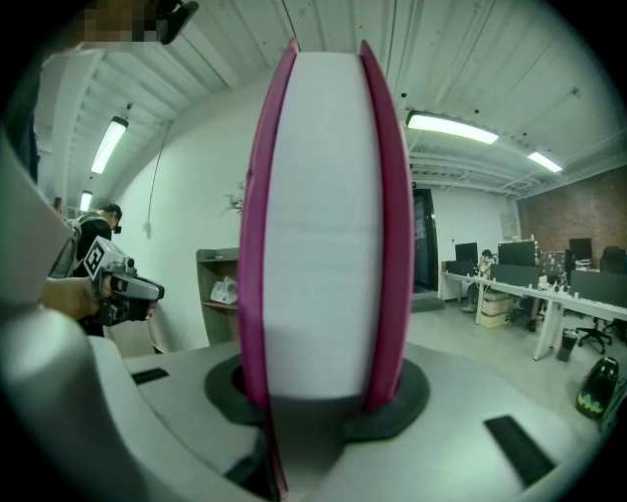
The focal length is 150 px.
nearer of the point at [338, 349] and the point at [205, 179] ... The point at [338, 349]
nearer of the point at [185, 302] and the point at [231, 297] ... The point at [231, 297]
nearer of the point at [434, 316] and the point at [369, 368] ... The point at [369, 368]
